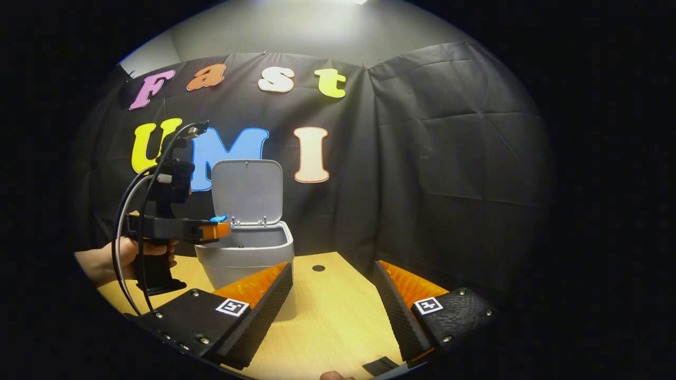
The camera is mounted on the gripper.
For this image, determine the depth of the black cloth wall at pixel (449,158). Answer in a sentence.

The black cloth wall at pixel (449,158) appears at a camera distance of 58.5 cm.

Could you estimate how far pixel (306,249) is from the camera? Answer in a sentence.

Looking through the camera, pixel (306,249) is about 79.7 cm away.

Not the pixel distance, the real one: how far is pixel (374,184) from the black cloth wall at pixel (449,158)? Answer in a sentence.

The straight-line distance between pixel (374,184) and the black cloth wall at pixel (449,158) is 42.9 cm.

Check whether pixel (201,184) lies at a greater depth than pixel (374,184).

No.

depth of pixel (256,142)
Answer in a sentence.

From the lens, pixel (256,142) is about 64.4 cm away.

